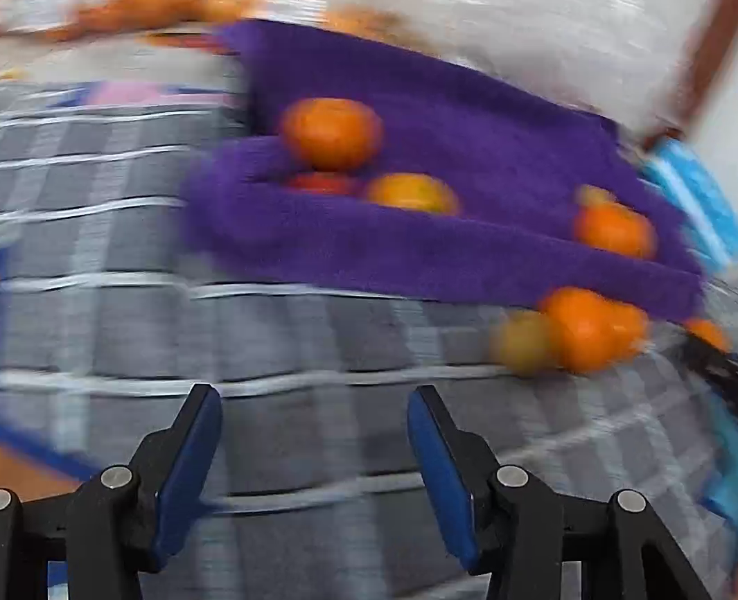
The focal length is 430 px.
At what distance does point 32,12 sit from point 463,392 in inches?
14.80

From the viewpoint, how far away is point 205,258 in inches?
5.73

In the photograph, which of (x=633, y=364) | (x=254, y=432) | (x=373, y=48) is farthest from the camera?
(x=373, y=48)

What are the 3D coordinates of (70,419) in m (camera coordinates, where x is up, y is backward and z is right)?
(-0.036, -0.097, -0.084)

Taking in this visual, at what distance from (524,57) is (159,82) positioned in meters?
0.326

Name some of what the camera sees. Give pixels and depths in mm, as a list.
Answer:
- tray (462, 249): 162 mm

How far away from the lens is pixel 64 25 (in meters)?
0.207

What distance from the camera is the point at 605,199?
271mm

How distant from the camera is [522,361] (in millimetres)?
160

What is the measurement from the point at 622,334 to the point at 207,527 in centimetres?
19.4

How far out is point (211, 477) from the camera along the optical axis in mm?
105

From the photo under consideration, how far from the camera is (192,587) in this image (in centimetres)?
8.3

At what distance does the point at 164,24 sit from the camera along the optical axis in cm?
27.9

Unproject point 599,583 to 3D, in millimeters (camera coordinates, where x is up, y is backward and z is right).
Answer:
(-49, -54, 42)

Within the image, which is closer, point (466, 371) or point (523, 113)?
point (466, 371)

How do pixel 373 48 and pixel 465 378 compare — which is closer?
pixel 465 378

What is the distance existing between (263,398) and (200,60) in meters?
0.253

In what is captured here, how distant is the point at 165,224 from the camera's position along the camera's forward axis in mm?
147
